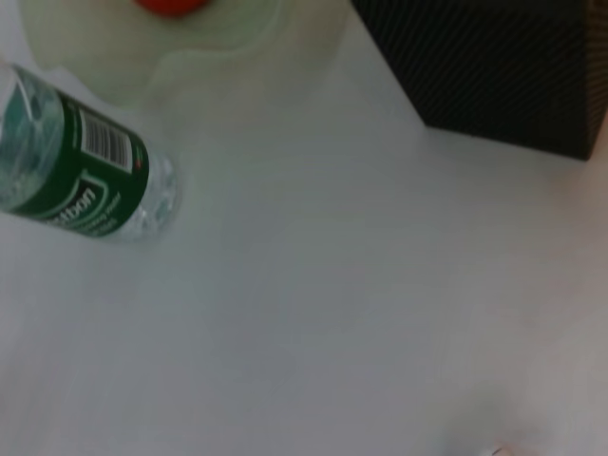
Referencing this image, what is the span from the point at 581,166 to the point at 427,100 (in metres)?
0.067

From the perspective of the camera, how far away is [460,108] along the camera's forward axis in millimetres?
229

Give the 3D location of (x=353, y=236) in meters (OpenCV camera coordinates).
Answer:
(0.020, 0.003, 0.268)

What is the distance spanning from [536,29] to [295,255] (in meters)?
0.154

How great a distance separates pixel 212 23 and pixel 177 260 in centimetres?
13.6

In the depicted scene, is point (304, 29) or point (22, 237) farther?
point (22, 237)

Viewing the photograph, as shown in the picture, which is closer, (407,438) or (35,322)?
(407,438)

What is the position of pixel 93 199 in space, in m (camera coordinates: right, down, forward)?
(-0.100, -0.014, 0.267)

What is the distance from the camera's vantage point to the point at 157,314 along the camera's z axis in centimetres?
30.5

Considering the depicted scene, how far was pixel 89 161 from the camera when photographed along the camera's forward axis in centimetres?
25.8

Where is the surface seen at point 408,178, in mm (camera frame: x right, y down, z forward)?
(45, -23, 263)

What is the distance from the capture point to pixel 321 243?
0.898 feet

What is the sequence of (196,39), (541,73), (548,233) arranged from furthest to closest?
(196,39) > (548,233) > (541,73)

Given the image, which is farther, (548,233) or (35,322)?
(35,322)

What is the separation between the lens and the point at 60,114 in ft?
0.805

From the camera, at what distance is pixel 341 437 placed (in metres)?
0.249

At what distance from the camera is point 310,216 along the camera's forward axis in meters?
0.280

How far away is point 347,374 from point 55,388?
0.174m

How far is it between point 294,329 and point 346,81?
0.125 m

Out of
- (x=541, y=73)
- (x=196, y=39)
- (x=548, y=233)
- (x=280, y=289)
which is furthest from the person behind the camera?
(x=196, y=39)

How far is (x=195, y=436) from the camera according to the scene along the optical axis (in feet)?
0.916

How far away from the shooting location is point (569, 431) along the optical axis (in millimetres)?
214

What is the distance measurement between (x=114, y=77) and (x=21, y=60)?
10.3cm
